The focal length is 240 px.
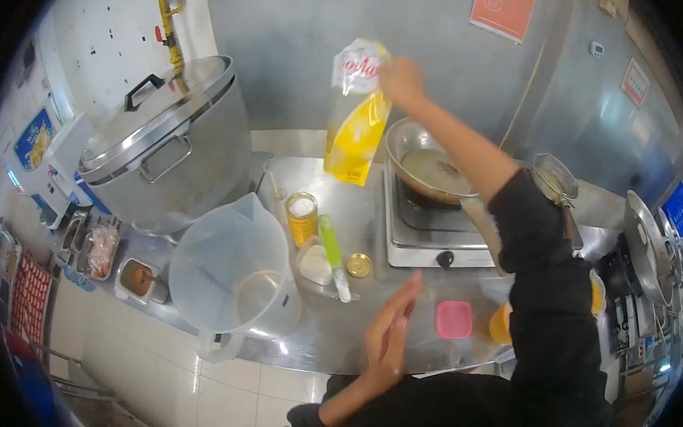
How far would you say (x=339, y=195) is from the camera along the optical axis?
0.920m

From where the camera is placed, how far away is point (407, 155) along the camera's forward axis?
61.8 centimetres

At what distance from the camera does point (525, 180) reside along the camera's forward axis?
0.585ft

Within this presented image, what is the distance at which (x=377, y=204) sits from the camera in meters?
0.802

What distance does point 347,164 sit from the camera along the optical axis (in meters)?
0.420

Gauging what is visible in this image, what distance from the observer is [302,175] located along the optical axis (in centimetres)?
94.2

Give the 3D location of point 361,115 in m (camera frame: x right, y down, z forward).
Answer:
(0.033, -0.166, 0.381)

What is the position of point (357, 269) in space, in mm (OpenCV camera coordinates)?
(41, 144, 601)

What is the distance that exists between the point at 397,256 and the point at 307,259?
0.689 feet

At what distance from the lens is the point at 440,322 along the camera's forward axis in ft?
1.667

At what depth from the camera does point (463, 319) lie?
1.653 ft

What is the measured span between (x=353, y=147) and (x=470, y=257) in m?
0.420

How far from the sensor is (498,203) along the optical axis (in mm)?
215

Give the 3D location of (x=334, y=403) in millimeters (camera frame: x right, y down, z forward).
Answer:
(-12, 263, 254)
